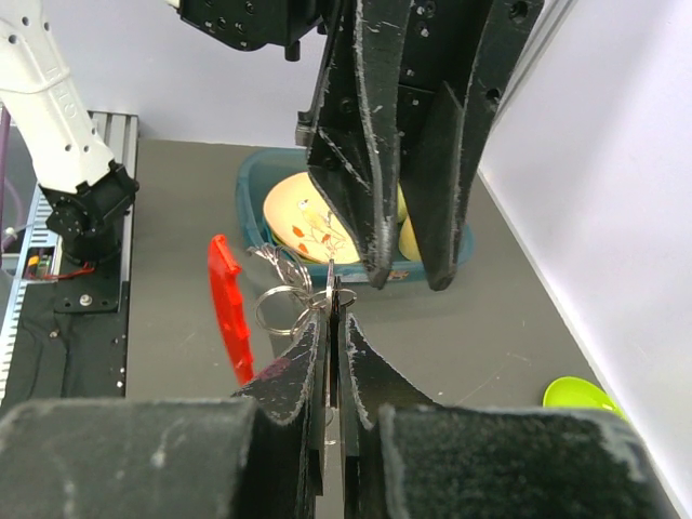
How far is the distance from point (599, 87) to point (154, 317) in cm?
80.2

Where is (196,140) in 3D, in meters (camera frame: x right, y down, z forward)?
(-0.294, -0.242, 0.830)

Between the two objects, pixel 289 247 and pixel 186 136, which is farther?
pixel 186 136

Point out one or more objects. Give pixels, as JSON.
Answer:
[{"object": "red tag", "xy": [226, 307]}]

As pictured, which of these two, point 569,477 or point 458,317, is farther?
point 458,317

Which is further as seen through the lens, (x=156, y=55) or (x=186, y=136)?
(x=186, y=136)

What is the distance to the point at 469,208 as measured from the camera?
884 mm

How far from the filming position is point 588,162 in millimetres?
745

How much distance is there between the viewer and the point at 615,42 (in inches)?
27.38

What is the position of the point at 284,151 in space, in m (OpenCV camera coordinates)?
(-0.102, -0.185, 0.706)

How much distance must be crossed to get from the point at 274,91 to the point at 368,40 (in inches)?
27.26

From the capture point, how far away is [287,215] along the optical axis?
0.67 meters

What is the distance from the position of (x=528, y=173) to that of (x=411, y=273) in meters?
0.40

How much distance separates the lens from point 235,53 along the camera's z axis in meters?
0.71

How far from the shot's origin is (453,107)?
0.575ft

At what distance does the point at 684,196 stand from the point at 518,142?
1.162 ft

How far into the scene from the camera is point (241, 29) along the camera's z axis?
0.25 m

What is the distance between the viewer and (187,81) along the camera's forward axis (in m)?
0.73
